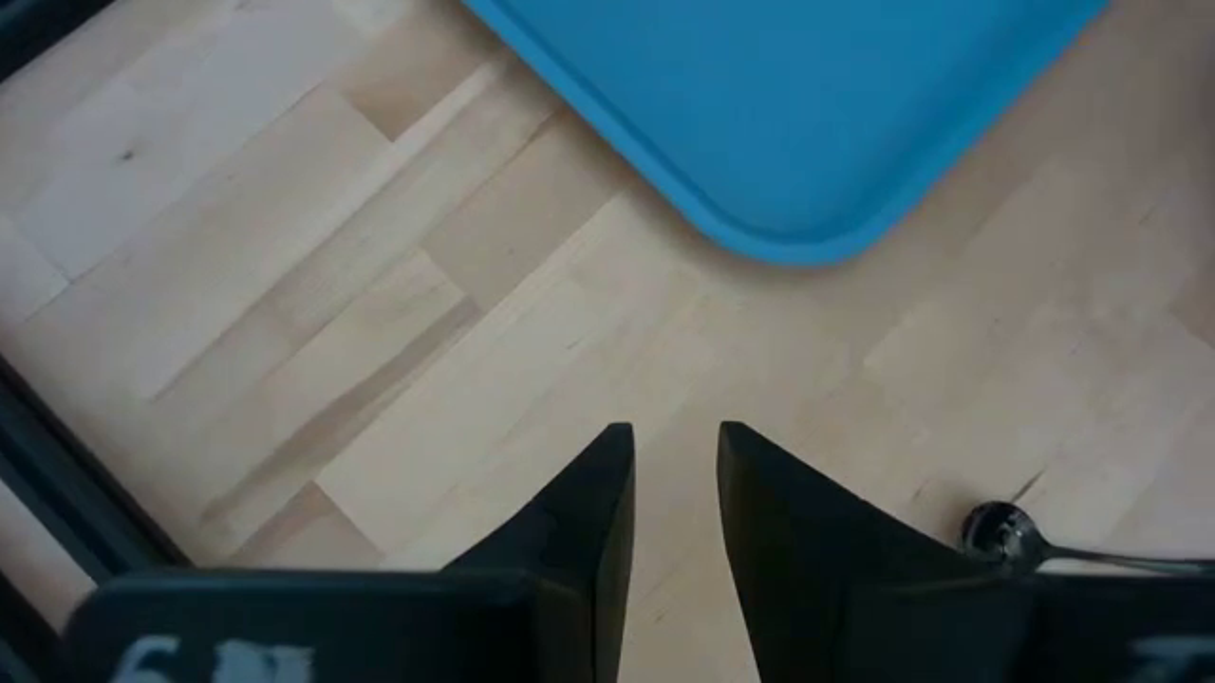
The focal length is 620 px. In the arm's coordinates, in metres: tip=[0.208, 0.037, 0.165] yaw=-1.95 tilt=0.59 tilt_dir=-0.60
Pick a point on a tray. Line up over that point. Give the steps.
Tray: pixel (802, 167)
Where the gripper would land: (581, 475)
Error right in the image: about 0.105 m
Error up in the image: about 0.149 m
Image right, in the arm's axes = (cos(yaw), sin(yaw)) = (cos(-1.95), sin(-1.95)) = (-0.370, -0.929)
Image up, in the arm's axes = (-sin(yaw), cos(yaw)) = (0.929, -0.370)
Move = error right * image right + error up * image up = 0.105 * (-0.370, -0.929) + 0.149 * (0.929, -0.370) = (0.100, -0.153) m
New position = tip + move = (0.208, 0.037) + (0.100, -0.153) = (0.308, -0.116) m
Length of the move = sqrt(0.100^2 + (-0.153)^2) = 0.183 m
Lined up to begin with (within 0.02 m)? 0.183 >= 0.02, so no
